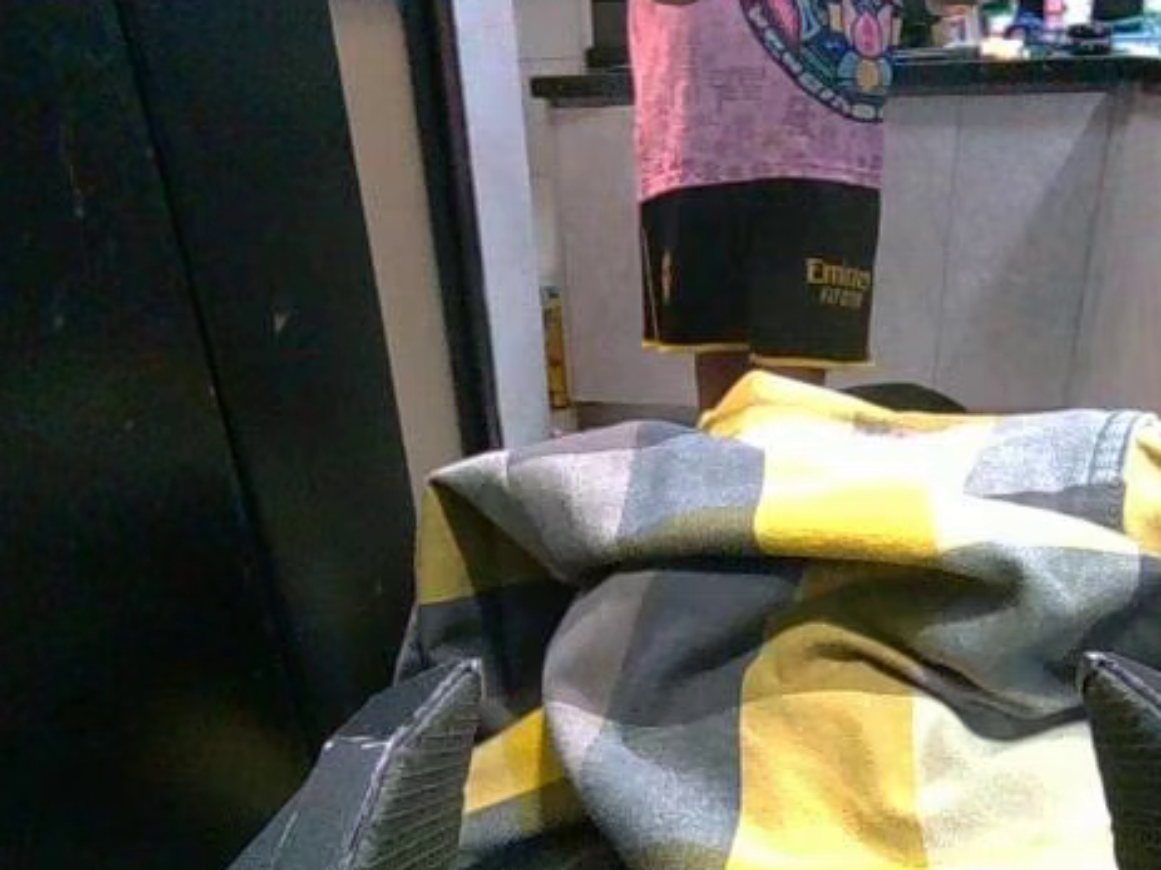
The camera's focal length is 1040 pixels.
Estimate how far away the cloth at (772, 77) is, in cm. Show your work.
Actual size ≈ 29.9 cm
Endpoints: (634, 85), (892, 71)
Size in pixels = √((892 − 634)² + (85 − 71)²) = 258 px
Depth = focal length × actual size / size in pixels = 1040 × 29.9 / 258 = 120.5 cm
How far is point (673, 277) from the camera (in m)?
1.251
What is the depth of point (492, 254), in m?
1.080
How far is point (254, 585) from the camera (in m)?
0.268
